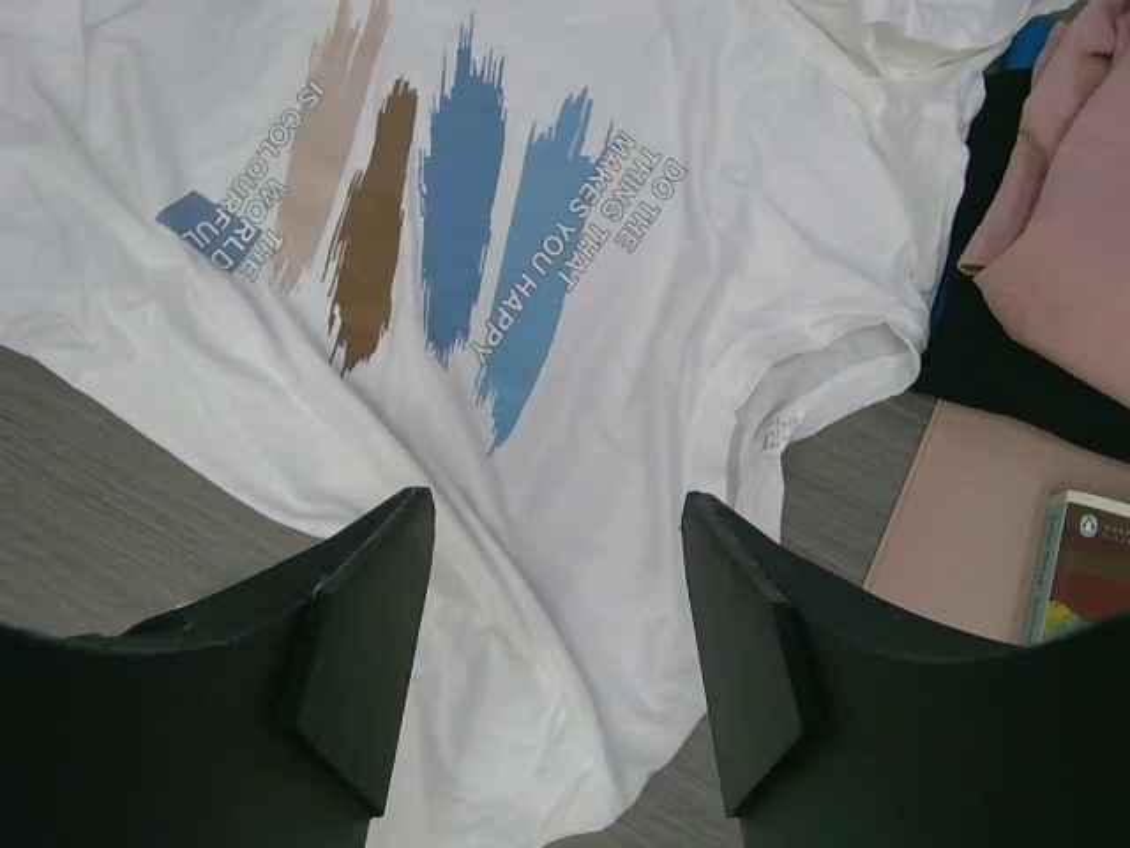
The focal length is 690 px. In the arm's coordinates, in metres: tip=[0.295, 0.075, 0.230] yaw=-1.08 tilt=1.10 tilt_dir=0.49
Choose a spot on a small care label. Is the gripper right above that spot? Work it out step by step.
Small care label: at (779, 431)
Where the gripper would land: (565, 551)
Offset right in the picture ≈ 0.109 m
Offset up in the picture ≈ 0.060 m
Picture right, in the arm's axes = (cos(yaw), sin(yaw)) = (cos(-1.08), sin(-1.08)) = (0.471, -0.882)
Picture up, in the arm's axes = (-sin(yaw), cos(yaw)) = (0.882, 0.471)
Move = offset right × picture right + offset up × picture up = 0.109 × (0.471, -0.882) + 0.060 × (0.882, 0.471) = (0.104, -0.068) m
Target = tip + move = (0.295, 0.075) + (0.104, -0.068) = (0.399, 0.007) m
Length of the move = √(0.104² + (-0.068)²) = 0.124 m
Lined up (within 0.02 m)? 0.124 ≥ 0.02, so no
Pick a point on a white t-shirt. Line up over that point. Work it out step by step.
White t-shirt: at (539, 260)
Where the gripper would land: (565, 551)
Offset right in the picture ≈ -0.015 m
Offset up in the picture ≈ 0.160 m
Picture right, in the arm's axes = (cos(yaw), sin(yaw)) = (cos(-1.08), sin(-1.08)) = (0.471, -0.882)
Picture up, in the arm's axes = (-sin(yaw), cos(yaw)) = (0.882, 0.471)
Move = offset right × picture right + offset up × picture up = -0.015 × (0.471, -0.882) + 0.160 × (0.882, 0.471) = (0.134, 0.089) m
Target = tip + move = (0.295, 0.075) + (0.134, 0.089) = (0.429, 0.164) m
Length of the move = √(0.134² + 0.089²) = 0.161 m
Lined up before moving (within 0.02 m)? 0.161 ≥ 0.02, so no
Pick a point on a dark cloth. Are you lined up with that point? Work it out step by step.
Dark cloth: at (975, 366)
Where the gripper would land: (565, 551)
Offset right in the picture ≈ 0.206 m
Offset up in the picture ≈ 0.091 m
Picture right, in the arm's axes = (cos(yaw), sin(yaw)) = (cos(-1.08), sin(-1.08)) = (0.471, -0.882)
Picture up, in the arm's axes = (-sin(yaw), cos(yaw)) = (0.882, 0.471)
Move = offset right × picture right + offset up × picture up = 0.206 × (0.471, -0.882) + 0.091 × (0.882, 0.471) = (0.177, -0.139) m
Target = tip + move = (0.295, 0.075) + (0.177, -0.139) = (0.472, -0.064) m
Length of the move = √(0.177² + (-0.139)²) = 0.225 m
Lined up (within 0.02 m)? 0.225 ≥ 0.02, so no
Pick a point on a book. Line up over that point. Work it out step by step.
Book: at (1081, 583)
Where the gripper would land: (565, 551)
Offset right in the picture ≈ 0.248 m
Offset up in the picture ≈ -0.016 m
Picture right, in the arm's axes = (cos(yaw), sin(yaw)) = (cos(-1.08), sin(-1.08)) = (0.471, -0.882)
Picture up, in the arm's axes = (-sin(yaw), cos(yaw)) = (0.882, 0.471)
Move = offset right × picture right + offset up × picture up = 0.248 × (0.471, -0.882) + (-0.016) × (0.882, 0.471) = (0.103, -0.226) m
Target = tip + move = (0.295, 0.075) + (0.103, -0.226) = (0.398, -0.151) m
Length of the move = √(0.103² + (-0.226)²) = 0.248 m
Lined up before moving (within 0.02 m)? 0.248 ≥ 0.02, so no
